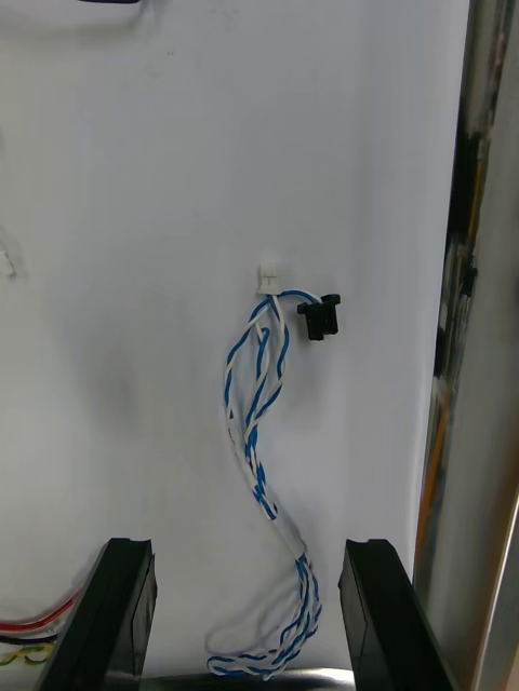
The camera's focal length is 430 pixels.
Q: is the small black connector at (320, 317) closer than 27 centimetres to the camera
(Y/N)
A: Y
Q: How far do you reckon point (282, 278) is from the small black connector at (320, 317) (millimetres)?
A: 15 millimetres
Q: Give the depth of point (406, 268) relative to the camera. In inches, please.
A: 4 inches
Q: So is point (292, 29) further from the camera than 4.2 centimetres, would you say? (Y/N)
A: Y
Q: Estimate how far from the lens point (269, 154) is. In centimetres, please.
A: 10 centimetres
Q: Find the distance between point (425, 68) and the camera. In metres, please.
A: 0.10 metres
